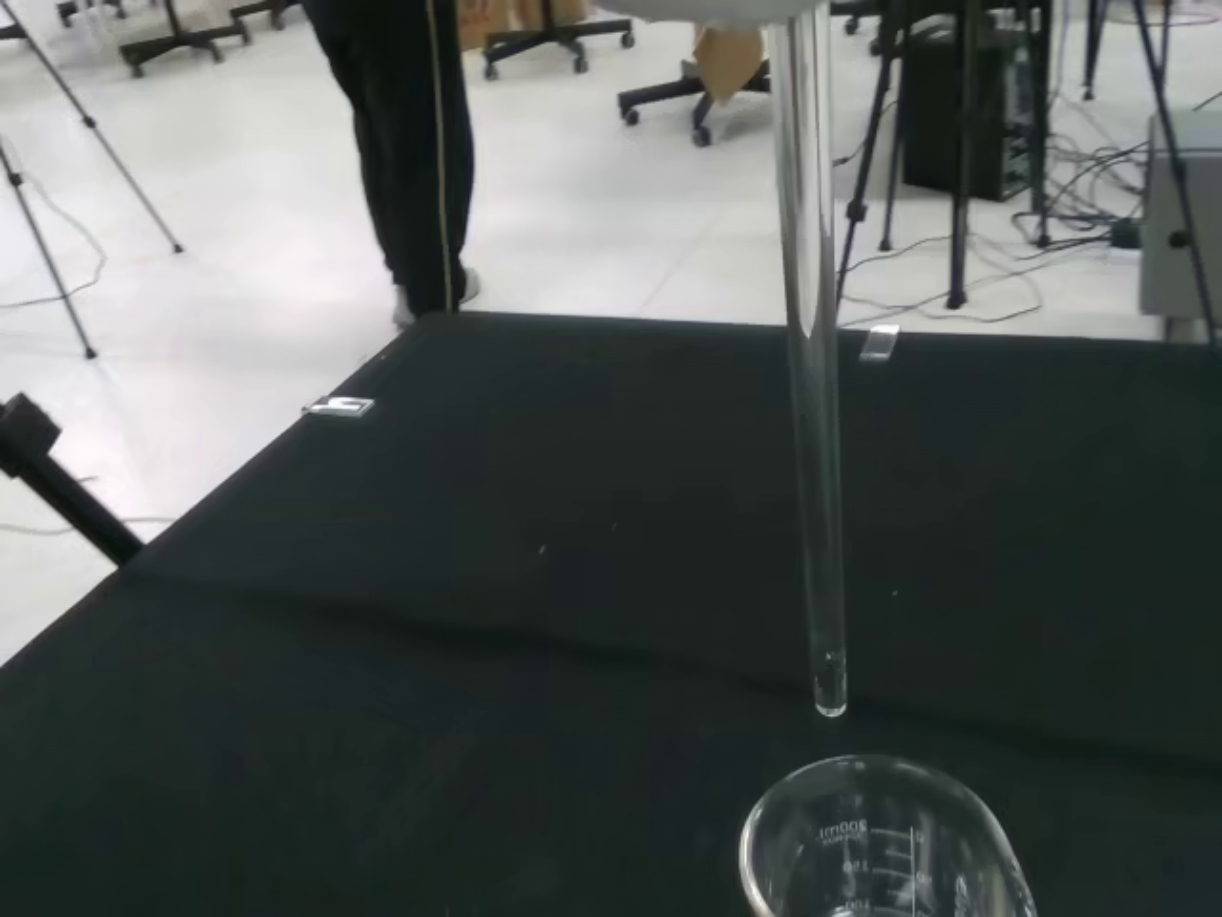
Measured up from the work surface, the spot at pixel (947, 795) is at 9 cm.
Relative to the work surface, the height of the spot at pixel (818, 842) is 7 cm.
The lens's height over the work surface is 34 cm.
